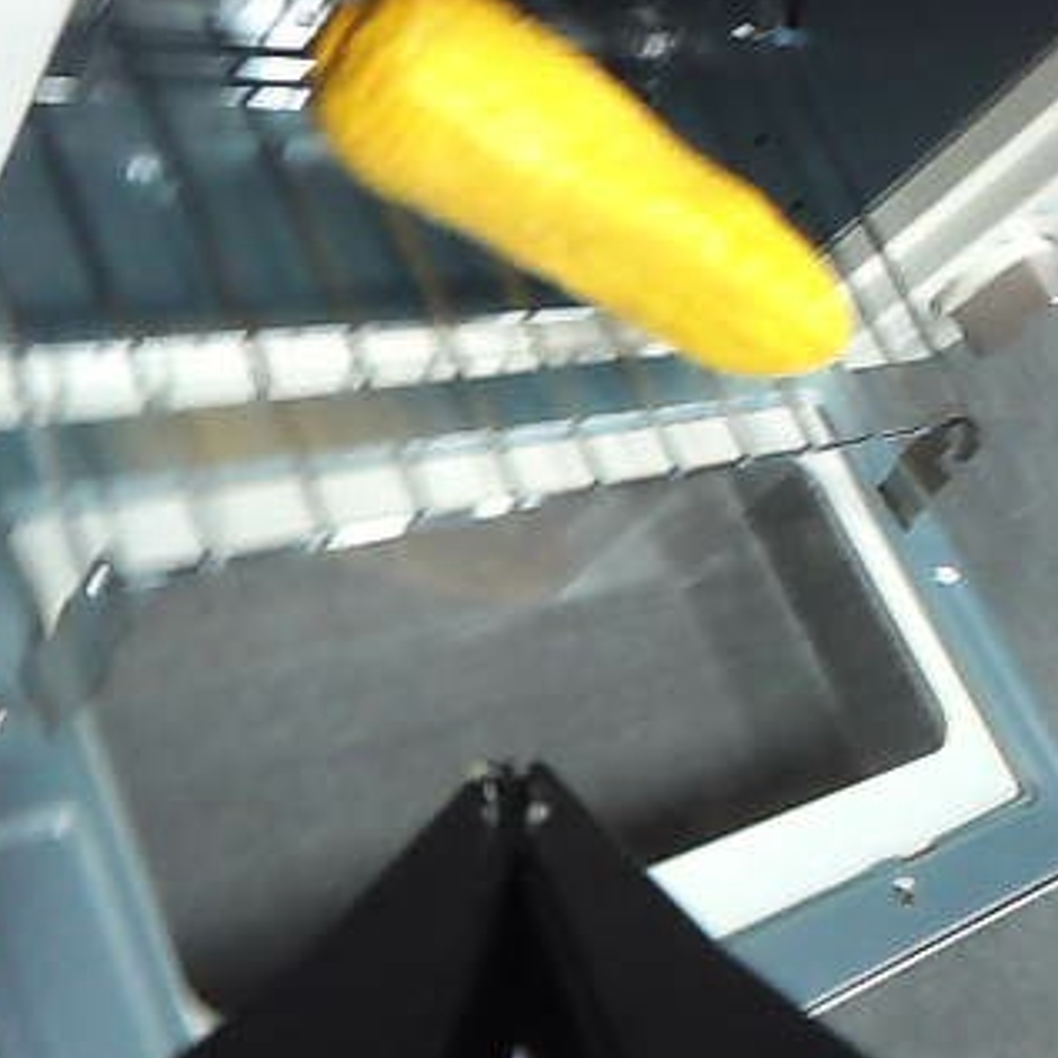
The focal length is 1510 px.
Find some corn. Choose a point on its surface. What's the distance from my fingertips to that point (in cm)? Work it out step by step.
Where the fingertips would meet: at (524, 873), depth ≈ 12.3 cm
Corn: at (572, 178), depth ≈ 29.8 cm
Forward = object depth − fingertip depth = 29.8 − 12.3 = 17.5 cm
Right of the fingertips ≈ 1.1 cm
Down from the fingertips ≈ -9.5 cm
Distance = √(forward² + right² + down²) = √(17.5² + 1.1² + (-9.5)²) = 19.9 cm
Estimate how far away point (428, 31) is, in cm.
28.2
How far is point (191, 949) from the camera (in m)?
0.302
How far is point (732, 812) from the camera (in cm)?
39.5
